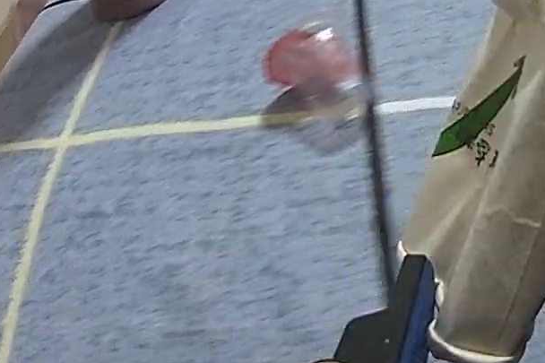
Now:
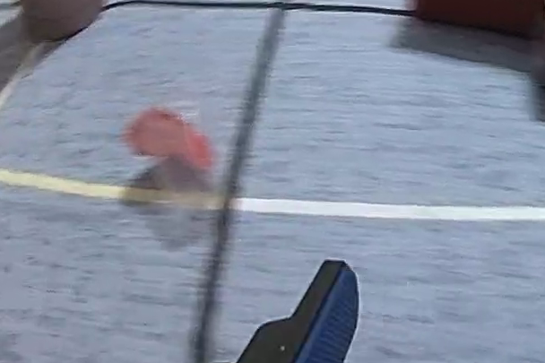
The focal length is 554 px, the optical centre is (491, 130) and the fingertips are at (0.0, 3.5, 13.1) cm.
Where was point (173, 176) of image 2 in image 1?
[308, 98]
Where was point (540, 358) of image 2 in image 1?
out of view
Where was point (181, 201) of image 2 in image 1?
[323, 115]
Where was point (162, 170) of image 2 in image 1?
[295, 94]
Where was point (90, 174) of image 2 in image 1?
[220, 111]
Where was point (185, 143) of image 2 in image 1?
[325, 59]
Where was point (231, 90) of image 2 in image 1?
[341, 24]
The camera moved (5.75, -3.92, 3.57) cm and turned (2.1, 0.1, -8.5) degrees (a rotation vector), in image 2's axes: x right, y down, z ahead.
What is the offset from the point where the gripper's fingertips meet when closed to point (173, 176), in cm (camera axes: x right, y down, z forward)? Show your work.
In image 1: (308, 98)
Lens distortion: too large to triangulate
Depth by eye ≈ 21.7 cm
Right of the camera ≈ -14.2 cm
Down from the camera ≈ 2.1 cm
From the fingertips = (right, down, depth) - fingertips = (-14.2, 2.1, 21.7) - (0.0, 3.5, 13.1) = (-14.2, -1.4, 8.6) cm
Would closing now pinch that exact spot? no
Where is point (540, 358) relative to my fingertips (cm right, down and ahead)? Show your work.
In image 1: out of view, so can't triangulate
Depth by eye ≈ 19.1 cm
Right of the camera ≈ 1.8 cm
Down from the camera ≈ 8.4 cm
From the fingertips = (right, down, depth) - fingertips = (1.8, 8.4, 19.1) - (0.0, 3.5, 13.1) = (1.8, 4.9, 6.0) cm
Would closing now pinch that exact spot? no
